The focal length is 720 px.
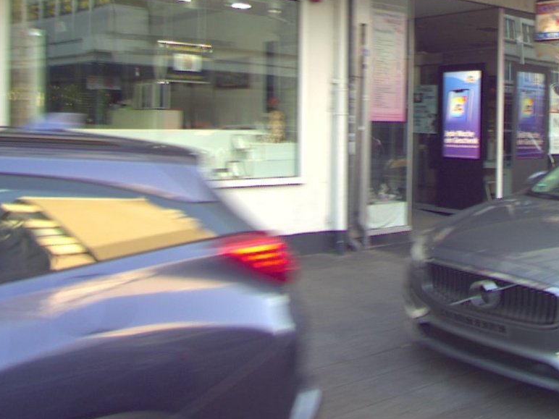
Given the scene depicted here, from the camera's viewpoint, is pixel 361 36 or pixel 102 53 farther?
pixel 102 53

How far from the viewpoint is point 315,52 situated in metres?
7.57

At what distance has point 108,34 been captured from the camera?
1107 cm

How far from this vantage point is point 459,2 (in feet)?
31.1

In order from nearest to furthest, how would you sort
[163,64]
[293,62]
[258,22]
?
1. [163,64]
2. [293,62]
3. [258,22]

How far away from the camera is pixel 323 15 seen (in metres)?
7.57

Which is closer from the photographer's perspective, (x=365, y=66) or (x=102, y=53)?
(x=365, y=66)

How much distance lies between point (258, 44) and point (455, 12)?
11.1 ft

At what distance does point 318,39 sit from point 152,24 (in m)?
4.13

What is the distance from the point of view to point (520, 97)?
9835mm

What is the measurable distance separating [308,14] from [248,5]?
814 mm

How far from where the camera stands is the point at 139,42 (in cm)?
1077

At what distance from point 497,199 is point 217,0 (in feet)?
13.1

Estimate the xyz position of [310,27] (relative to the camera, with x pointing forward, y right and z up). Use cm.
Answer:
(751, 34, 186)

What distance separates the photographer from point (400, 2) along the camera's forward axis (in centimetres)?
958

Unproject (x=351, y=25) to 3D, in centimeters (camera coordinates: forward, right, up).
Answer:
(763, 79, 192)

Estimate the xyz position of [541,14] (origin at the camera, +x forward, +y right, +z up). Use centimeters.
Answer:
(857, 328, 234)

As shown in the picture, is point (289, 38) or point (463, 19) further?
point (463, 19)

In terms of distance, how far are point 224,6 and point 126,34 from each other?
119 inches

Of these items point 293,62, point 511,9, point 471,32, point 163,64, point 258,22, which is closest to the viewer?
point 163,64

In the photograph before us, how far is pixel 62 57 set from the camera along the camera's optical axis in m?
14.2

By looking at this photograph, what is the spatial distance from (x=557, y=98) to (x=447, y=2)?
7.76 feet

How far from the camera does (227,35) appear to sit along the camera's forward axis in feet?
30.3
